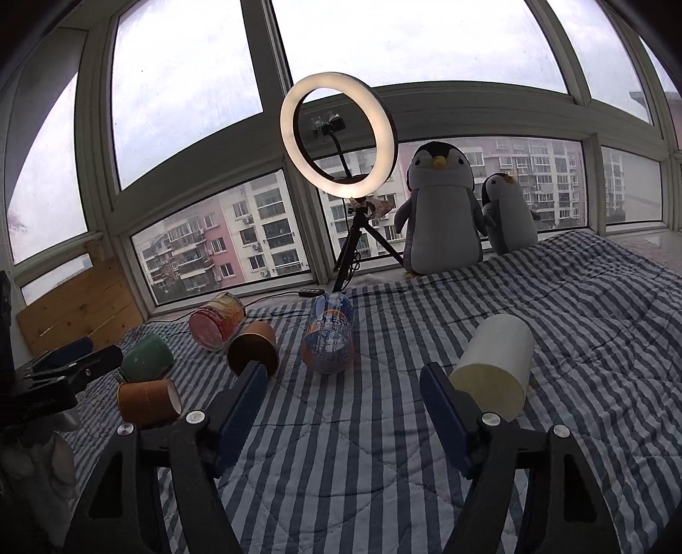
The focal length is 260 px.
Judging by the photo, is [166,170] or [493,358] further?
[166,170]

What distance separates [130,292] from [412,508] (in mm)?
1019

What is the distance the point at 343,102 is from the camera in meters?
0.465

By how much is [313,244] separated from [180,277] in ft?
1.674

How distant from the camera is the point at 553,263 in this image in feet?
1.287

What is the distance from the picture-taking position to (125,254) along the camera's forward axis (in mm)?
704

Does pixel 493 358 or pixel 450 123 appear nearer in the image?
pixel 493 358

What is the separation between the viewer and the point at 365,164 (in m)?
0.550

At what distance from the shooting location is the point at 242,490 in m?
0.187

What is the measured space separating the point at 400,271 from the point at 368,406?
17.04 inches

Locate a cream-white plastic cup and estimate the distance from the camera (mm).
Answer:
[494,362], 177 mm

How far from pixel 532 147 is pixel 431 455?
31.18 inches

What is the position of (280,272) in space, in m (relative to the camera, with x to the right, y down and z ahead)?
(-0.177, -0.066, 0.742)

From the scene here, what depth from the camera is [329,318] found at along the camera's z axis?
33.9 centimetres

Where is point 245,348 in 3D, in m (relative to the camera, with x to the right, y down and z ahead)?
(-0.135, 0.074, 0.346)

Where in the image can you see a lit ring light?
[339, 136]

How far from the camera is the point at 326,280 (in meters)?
0.681

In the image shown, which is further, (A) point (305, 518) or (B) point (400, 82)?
(B) point (400, 82)

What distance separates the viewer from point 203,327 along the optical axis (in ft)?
1.429
